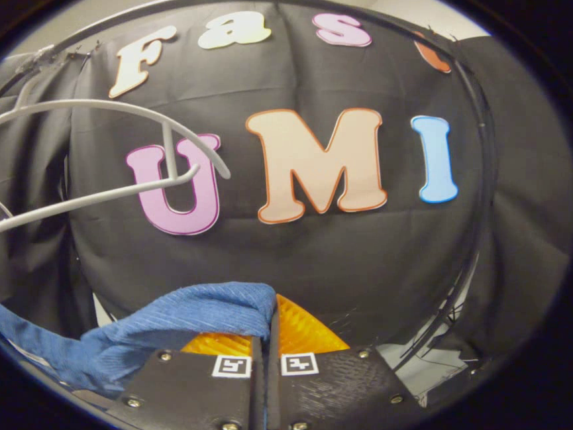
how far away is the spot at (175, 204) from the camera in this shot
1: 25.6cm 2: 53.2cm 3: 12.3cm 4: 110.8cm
2
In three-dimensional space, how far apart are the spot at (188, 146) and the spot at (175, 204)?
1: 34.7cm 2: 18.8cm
2
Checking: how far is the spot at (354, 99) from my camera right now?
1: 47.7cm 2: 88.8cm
1
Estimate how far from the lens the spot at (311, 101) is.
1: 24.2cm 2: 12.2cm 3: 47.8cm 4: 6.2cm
3
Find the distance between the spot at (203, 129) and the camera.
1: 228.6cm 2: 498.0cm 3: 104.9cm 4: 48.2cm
4
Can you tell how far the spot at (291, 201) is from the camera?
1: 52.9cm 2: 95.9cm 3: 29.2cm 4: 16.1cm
1
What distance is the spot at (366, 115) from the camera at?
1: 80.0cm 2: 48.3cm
2
